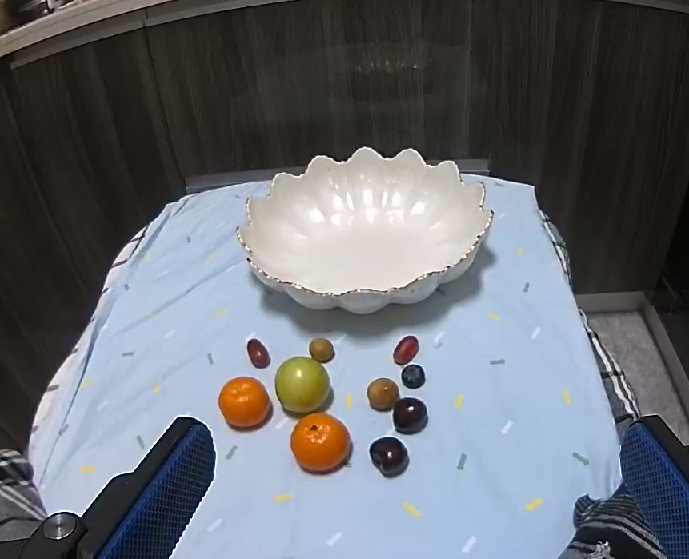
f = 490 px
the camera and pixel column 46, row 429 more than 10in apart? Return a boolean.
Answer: true
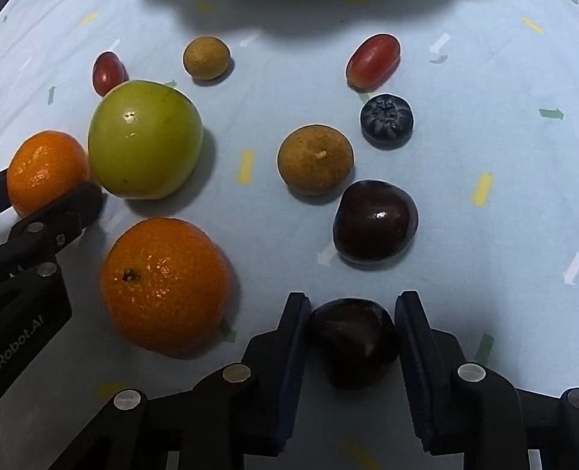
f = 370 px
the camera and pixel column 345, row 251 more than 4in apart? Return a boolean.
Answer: true
